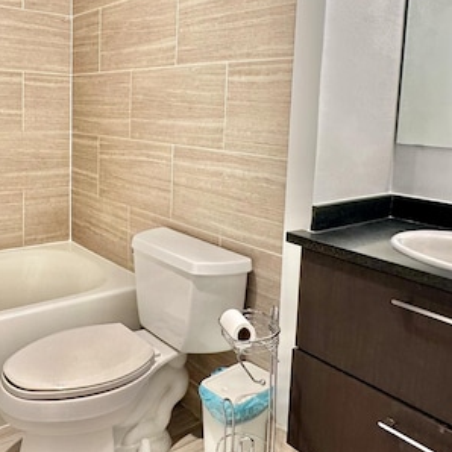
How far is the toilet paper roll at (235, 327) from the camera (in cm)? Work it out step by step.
Edges: (225, 310), (249, 340)
Real size: about 11.6 cm
Apparent size = sqrt((249 - 225)^2 + (340 - 310)^2) = 38 px
Focal length: about 490 px
Depth = focal length * real size / apparent size = 490 * 11.6 / 38 = 149.6 cm
